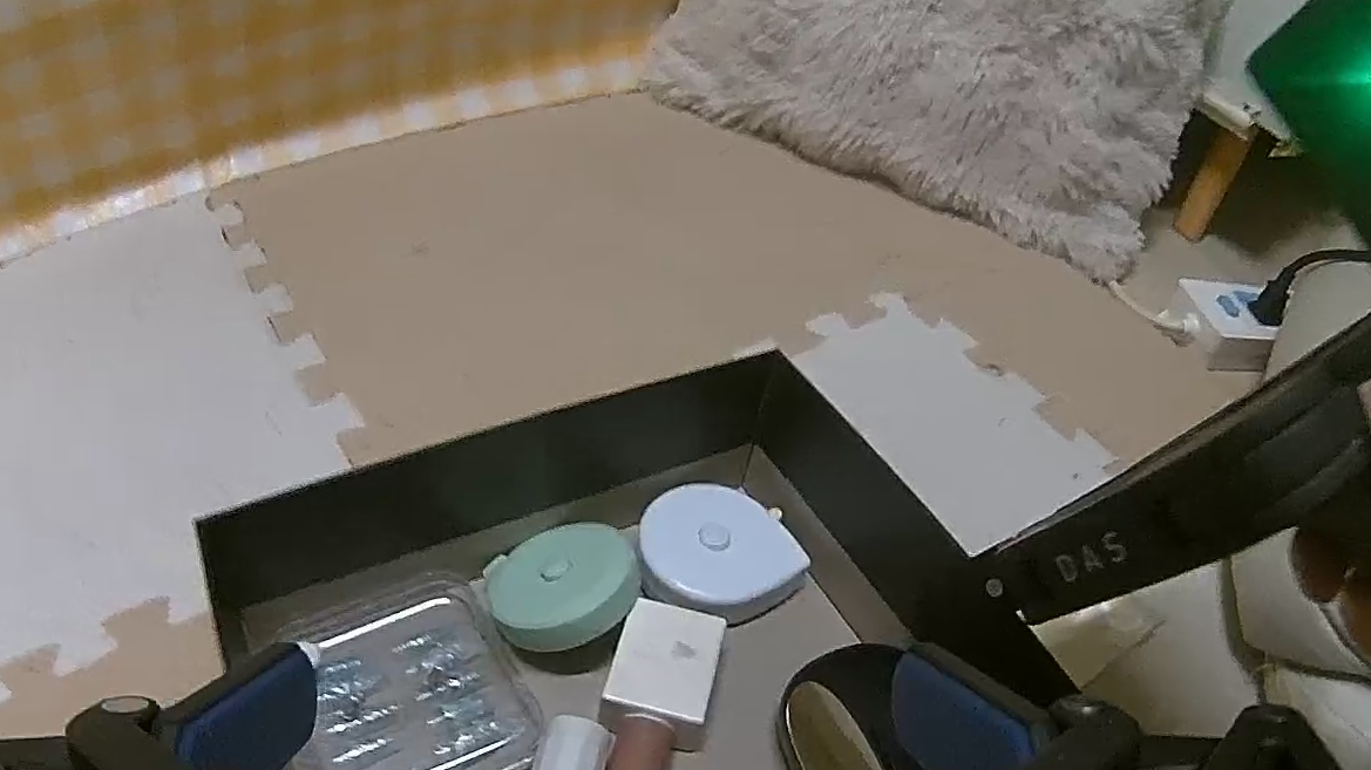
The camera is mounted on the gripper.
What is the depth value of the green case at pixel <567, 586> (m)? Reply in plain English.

The camera is separated from the green case at pixel <567, 586> by 0.273 m.

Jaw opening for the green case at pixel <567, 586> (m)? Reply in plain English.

The physical width of the green case at pixel <567, 586> comes out to 0.049 m.

